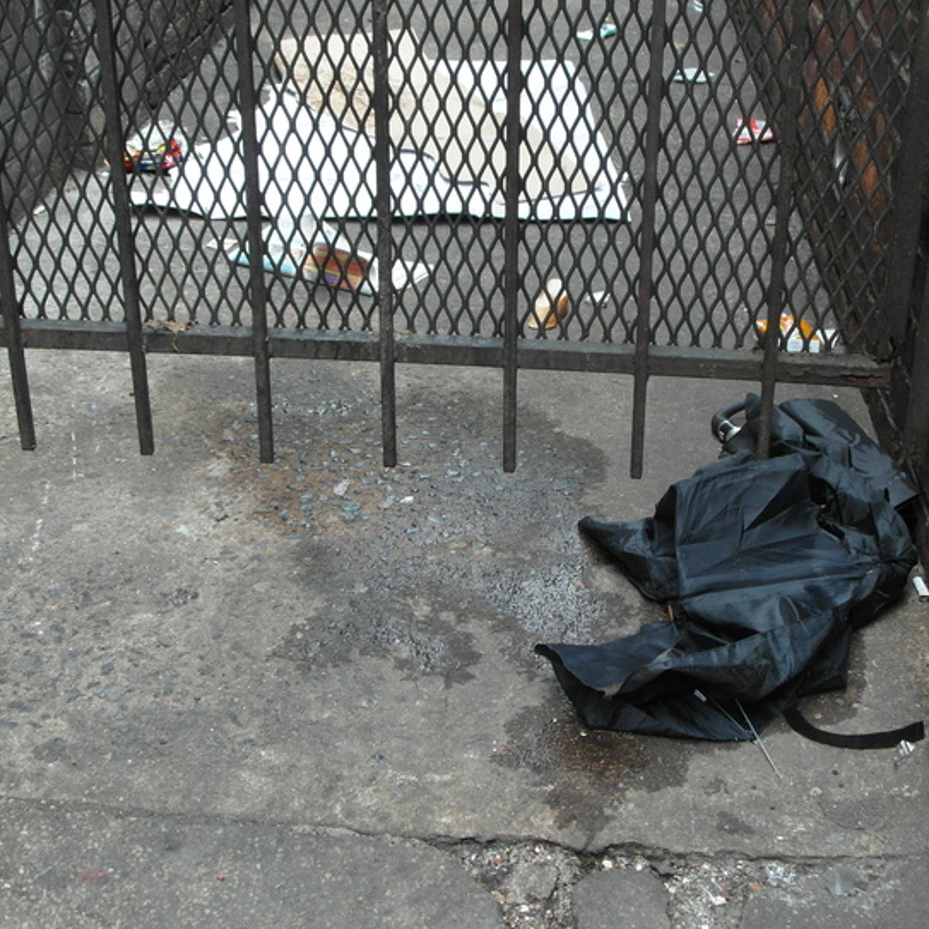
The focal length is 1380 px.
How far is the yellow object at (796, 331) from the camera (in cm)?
426.2
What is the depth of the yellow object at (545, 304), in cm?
443.4
